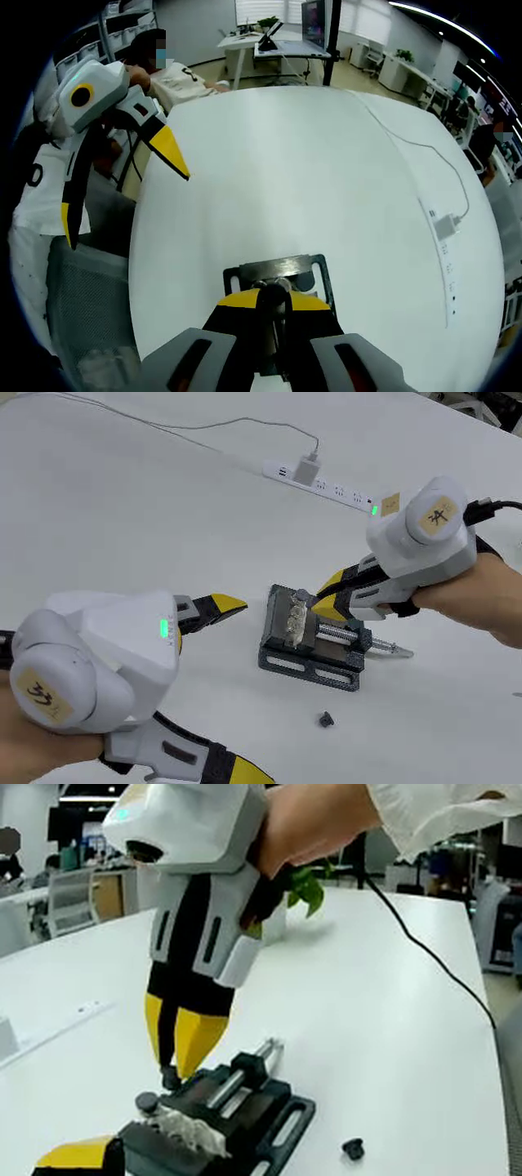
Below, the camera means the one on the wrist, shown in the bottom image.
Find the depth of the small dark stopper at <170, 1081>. 9.0in.
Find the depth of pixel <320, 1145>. 11.1in.
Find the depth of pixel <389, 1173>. 9.6in.
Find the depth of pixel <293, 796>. 7.8in.
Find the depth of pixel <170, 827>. 6.3in.
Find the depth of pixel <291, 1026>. 19.2in.
